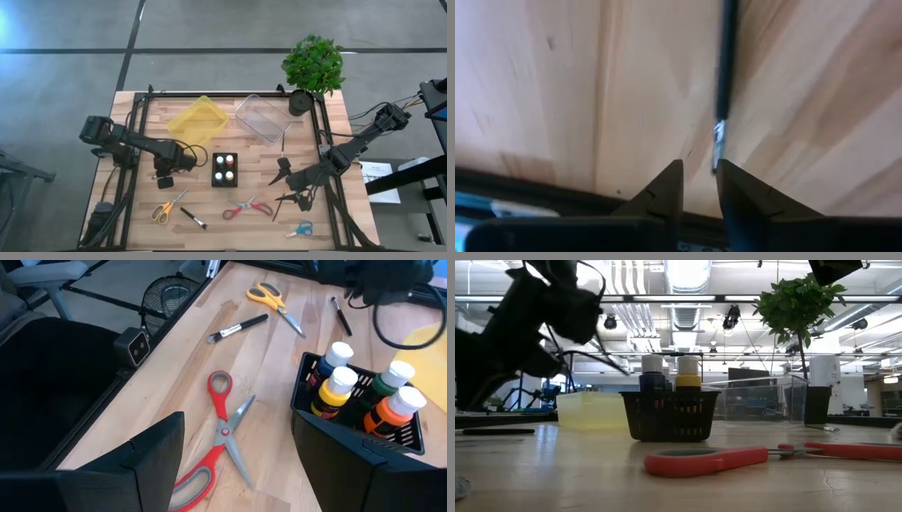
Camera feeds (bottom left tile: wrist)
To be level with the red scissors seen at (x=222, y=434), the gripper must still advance 16.6 centimeters.
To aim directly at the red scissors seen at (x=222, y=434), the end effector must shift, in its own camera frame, down.
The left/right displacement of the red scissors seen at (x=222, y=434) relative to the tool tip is 1.0 centimeters to the left.
